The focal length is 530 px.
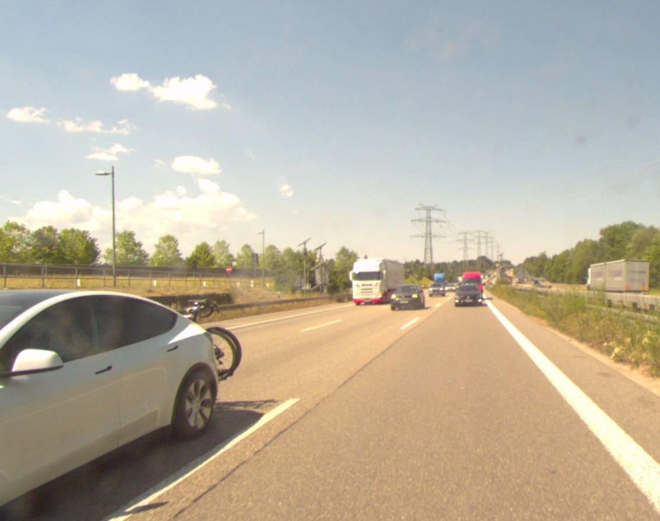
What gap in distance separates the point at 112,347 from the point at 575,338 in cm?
1168

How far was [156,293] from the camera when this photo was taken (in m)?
32.1

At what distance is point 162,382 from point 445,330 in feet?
44.6

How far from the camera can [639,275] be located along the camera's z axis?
4661cm

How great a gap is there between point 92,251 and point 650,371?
77.1 metres

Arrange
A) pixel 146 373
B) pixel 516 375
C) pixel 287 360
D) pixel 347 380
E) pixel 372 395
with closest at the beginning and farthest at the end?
pixel 146 373 → pixel 372 395 → pixel 516 375 → pixel 347 380 → pixel 287 360

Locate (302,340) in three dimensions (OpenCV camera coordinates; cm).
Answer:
(-65, 258, 1741)

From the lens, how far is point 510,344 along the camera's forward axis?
12.9 m

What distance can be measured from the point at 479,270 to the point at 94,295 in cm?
3275

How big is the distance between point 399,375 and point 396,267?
41.1 meters

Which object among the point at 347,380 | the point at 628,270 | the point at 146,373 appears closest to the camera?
the point at 146,373

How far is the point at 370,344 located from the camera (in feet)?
49.1

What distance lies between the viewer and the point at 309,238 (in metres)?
53.6

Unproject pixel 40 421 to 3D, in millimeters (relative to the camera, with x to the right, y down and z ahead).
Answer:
(-1862, 1115, 4183)

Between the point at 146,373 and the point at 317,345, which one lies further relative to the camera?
the point at 317,345

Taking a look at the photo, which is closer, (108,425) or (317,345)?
(108,425)

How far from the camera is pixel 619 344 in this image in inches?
370

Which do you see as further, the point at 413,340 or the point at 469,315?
the point at 469,315

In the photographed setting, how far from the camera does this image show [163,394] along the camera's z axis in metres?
5.58

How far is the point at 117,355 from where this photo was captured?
16.9 ft

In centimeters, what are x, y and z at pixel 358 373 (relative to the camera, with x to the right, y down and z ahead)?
(65, 218, 1030)

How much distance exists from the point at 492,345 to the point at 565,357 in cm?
271

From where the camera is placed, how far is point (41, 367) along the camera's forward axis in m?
5.10
